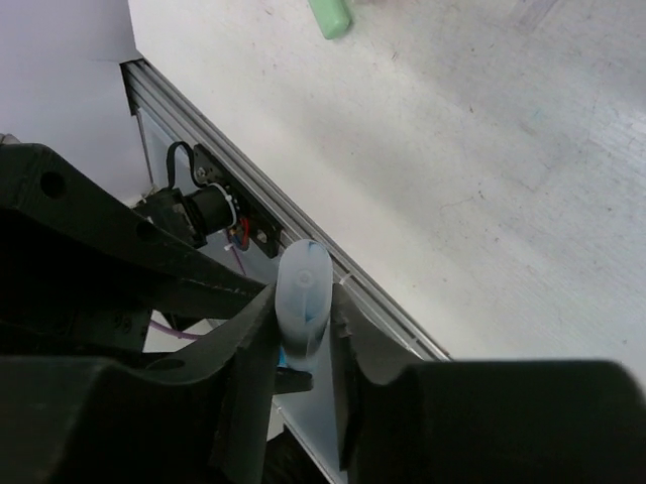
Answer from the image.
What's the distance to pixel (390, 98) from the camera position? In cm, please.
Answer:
29.0
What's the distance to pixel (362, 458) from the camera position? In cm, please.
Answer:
6.7
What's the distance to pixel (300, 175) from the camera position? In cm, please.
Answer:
42.0
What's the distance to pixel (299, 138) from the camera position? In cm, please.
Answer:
39.3
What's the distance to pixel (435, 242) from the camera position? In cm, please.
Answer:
31.8
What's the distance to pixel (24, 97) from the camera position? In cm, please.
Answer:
58.1
